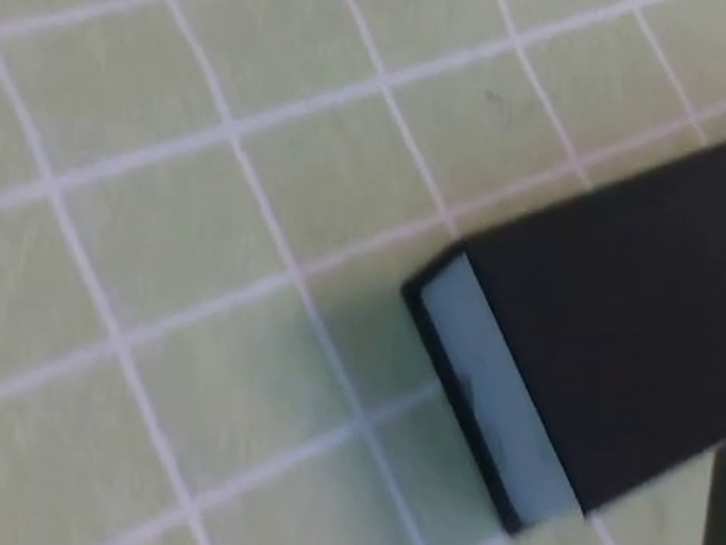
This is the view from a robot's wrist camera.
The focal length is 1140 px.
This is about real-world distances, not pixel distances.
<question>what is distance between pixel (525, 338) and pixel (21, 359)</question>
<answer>11.5 cm</answer>
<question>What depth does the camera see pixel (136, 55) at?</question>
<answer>28.7 cm</answer>
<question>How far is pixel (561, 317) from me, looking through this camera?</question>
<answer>26.7 cm</answer>
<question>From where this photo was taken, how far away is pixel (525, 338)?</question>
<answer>26.0 cm</answer>
